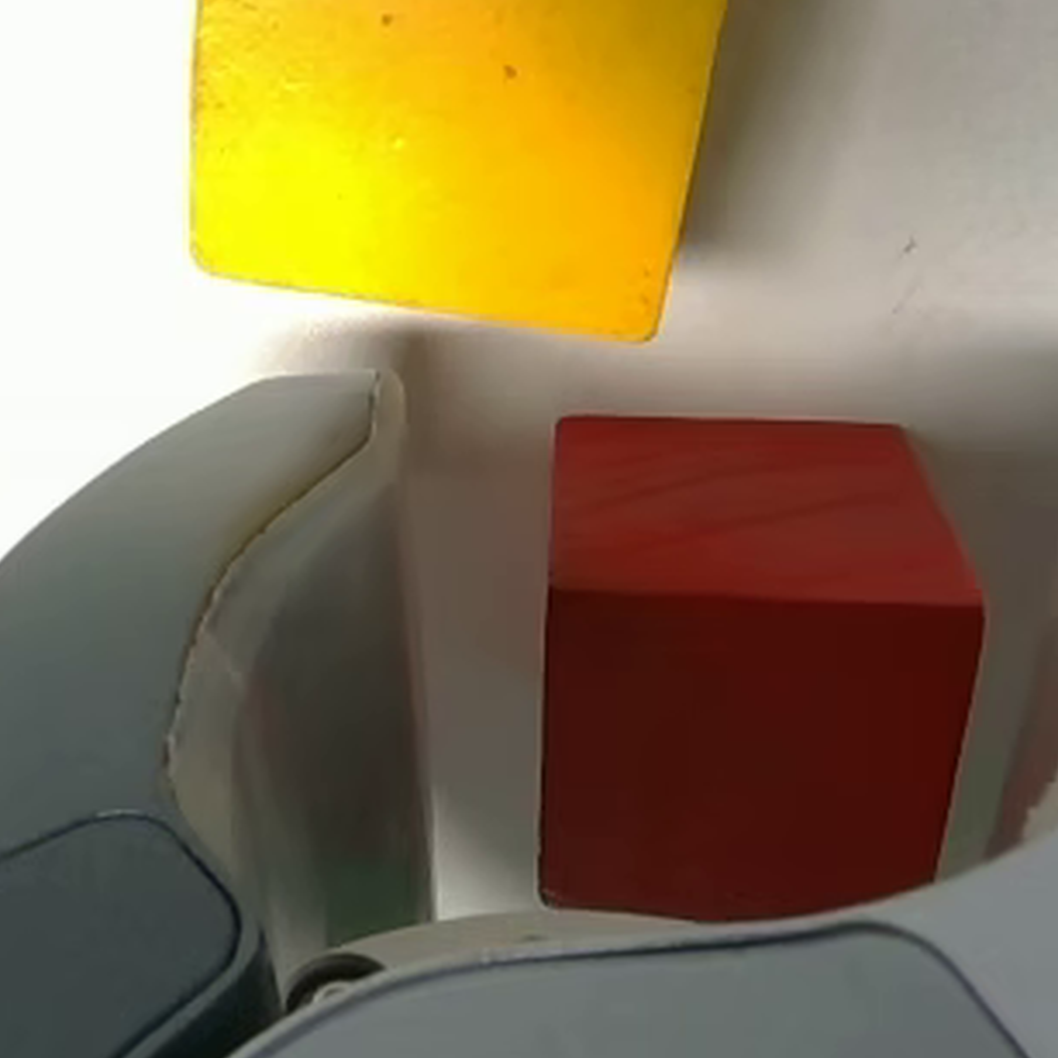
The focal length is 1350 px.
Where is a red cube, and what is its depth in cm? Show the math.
Location: (759, 659)
Endpoints: (547, 663), (974, 678)
Size in the image = √((974 − 547)² + (678 − 663)²) = 427 px
Actual size ≈ 3.7 cm
Distance from the camera = focal length × actual size / size in the image = 1350 × 3.7 / 427 = 11.7 cm
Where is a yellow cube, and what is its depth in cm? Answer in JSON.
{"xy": [460, 43], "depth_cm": 10.4}
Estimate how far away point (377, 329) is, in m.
0.158
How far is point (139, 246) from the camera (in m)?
0.158
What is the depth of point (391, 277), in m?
0.113
